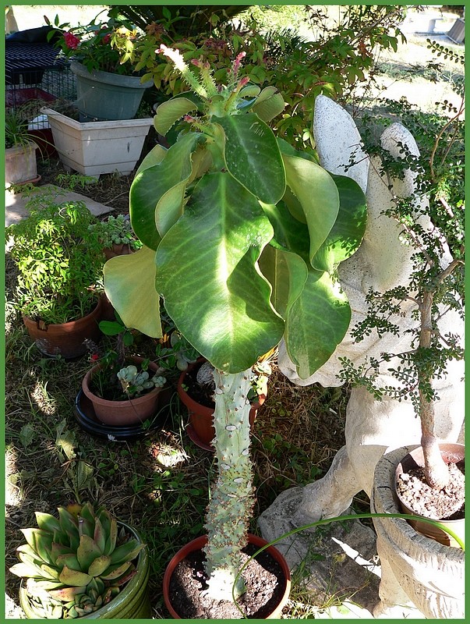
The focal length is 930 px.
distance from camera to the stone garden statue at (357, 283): 128 cm
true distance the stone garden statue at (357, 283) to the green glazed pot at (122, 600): 63 cm
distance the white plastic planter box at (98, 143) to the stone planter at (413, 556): 193 cm
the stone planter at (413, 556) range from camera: 125 cm
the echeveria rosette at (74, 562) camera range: 148 cm
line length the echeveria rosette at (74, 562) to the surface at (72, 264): 79 cm
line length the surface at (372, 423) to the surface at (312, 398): 62 cm
